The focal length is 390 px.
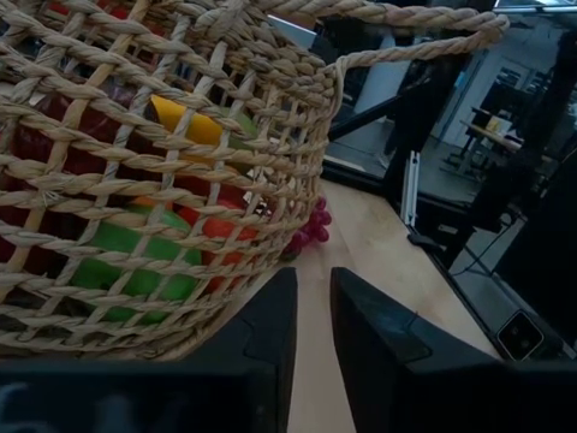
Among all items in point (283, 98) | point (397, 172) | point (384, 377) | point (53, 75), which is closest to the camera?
point (384, 377)

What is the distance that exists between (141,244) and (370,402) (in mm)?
159

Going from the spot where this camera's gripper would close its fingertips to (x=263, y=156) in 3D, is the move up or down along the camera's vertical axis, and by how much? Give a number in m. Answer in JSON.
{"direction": "up", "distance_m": 0.056}

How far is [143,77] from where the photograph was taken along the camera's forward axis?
0.183 metres

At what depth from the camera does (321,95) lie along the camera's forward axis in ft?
0.934

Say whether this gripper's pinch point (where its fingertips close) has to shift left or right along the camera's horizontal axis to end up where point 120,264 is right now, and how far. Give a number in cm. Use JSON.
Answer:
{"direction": "left", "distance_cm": 9.5}

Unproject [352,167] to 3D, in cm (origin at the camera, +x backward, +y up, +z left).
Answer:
(-86.8, 10.8, -14.2)

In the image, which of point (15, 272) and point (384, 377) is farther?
point (15, 272)

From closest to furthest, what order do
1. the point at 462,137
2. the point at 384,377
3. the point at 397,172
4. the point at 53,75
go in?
the point at 384,377
the point at 53,75
the point at 397,172
the point at 462,137

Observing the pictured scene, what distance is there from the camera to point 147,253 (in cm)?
21.4

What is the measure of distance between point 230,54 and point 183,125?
0.168 feet

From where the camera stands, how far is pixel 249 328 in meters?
0.069

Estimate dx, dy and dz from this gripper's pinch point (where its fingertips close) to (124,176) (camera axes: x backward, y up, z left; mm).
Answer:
(-88, 41, 93)

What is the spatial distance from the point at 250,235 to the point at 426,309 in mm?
277

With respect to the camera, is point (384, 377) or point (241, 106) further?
point (241, 106)

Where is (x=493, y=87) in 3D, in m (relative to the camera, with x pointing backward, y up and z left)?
(-4.666, 1.545, -2.451)

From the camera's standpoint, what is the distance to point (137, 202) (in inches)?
8.05

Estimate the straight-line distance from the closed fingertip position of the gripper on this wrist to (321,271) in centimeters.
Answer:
33.0

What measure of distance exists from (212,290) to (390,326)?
0.209 metres

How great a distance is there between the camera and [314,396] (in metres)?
0.281

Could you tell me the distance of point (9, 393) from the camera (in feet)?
0.109

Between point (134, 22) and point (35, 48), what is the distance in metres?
0.048

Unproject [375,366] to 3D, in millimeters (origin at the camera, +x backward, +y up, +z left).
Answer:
(-71, -28, -16)

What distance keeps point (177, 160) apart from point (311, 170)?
125 mm

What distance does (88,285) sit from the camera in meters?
0.209

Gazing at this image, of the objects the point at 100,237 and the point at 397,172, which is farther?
the point at 397,172

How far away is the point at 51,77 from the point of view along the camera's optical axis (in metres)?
0.175
